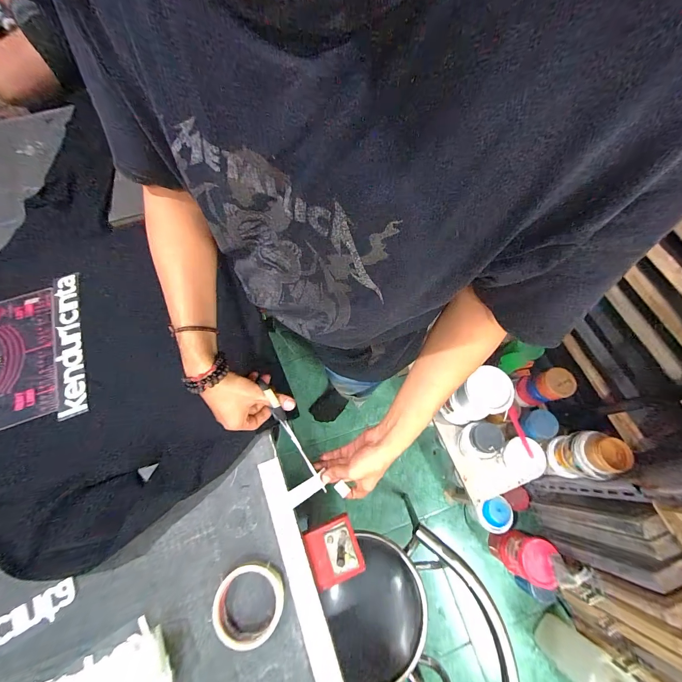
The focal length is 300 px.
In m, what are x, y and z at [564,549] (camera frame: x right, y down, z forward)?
(0.718, 0.668, 0.977)

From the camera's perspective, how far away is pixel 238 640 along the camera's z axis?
0.40 m

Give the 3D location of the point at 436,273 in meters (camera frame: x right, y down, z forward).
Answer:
(0.072, -0.051, 0.229)

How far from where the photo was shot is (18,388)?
53.1 centimetres

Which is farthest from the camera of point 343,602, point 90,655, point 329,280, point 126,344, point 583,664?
point 583,664

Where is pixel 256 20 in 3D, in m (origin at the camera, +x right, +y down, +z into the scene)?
(-0.041, -0.155, 0.147)

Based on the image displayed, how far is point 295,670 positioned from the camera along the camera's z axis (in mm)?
404

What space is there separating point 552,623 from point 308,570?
1156 millimetres

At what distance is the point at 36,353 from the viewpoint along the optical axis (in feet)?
1.81

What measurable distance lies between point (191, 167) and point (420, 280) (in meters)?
0.21

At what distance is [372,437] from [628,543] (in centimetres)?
83.0

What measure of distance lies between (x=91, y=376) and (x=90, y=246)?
0.32 meters

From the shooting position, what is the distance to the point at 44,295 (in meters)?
0.60

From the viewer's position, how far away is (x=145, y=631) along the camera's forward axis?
0.42 meters

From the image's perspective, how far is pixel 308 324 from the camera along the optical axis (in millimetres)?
401

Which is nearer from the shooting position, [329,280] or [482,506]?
[329,280]

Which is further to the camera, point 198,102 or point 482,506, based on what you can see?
point 482,506

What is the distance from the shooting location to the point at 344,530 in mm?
481

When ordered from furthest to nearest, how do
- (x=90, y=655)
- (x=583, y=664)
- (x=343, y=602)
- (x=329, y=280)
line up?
(x=583, y=664) > (x=343, y=602) > (x=90, y=655) > (x=329, y=280)

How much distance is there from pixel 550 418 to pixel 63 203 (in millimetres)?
1508

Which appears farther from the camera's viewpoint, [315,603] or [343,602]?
[343,602]

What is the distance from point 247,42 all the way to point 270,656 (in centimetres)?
63.2

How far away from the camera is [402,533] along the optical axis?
47.17 inches
